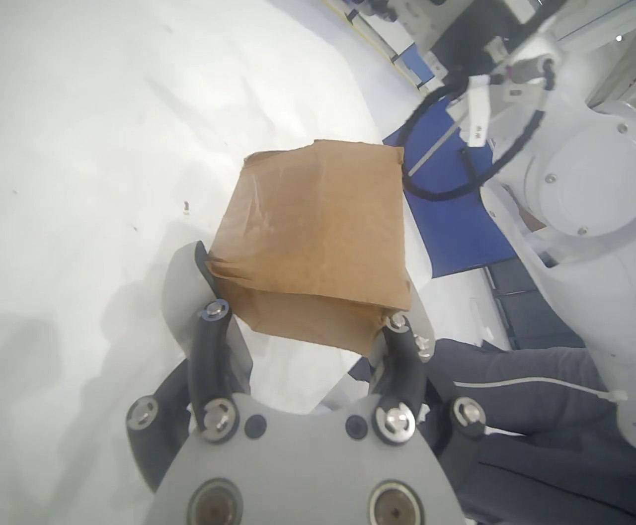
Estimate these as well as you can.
[INFO] the spot at (105, 131) distance to camera: 0.17 m
[INFO] the spot at (96, 428) z distance from camera: 0.12 m
[INFO] larger camera distance the spot at (191, 159) or the spot at (444, 144): the spot at (444, 144)
[INFO] range offset the spot at (371, 72) behind the carton at pixel (318, 234): 2.91 m
[INFO] the spot at (273, 113) camera depth: 0.31 m
[INFO] distance from the carton at pixel (318, 234) to the spot at (371, 72): 3.89 m
[INFO] camera-to-spot at (91, 303) distance: 0.14 m
